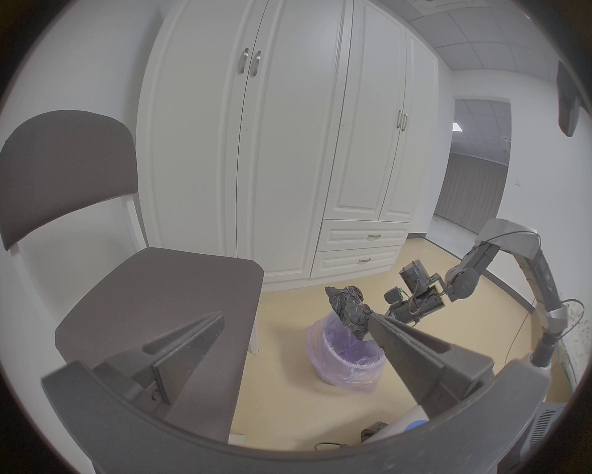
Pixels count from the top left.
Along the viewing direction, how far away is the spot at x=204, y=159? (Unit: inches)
19.3 inches
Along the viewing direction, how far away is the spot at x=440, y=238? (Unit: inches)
96.7 inches
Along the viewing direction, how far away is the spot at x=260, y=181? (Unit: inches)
23.6 inches
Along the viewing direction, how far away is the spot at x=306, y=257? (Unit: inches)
33.4 inches
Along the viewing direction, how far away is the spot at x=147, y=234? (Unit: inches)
20.2 inches
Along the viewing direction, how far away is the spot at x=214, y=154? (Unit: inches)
19.5 inches
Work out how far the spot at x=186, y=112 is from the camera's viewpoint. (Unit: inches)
15.5 inches
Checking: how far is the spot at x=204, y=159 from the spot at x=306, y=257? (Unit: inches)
25.6 inches
